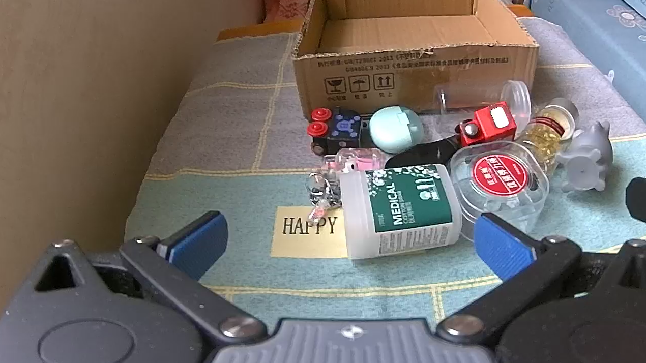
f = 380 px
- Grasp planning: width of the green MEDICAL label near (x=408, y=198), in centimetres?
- around 5.4 cm
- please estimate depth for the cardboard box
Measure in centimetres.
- around 35.5 cm
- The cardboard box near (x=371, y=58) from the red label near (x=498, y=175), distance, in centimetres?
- around 16.1 cm
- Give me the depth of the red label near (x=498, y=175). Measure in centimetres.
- around 27.1 cm
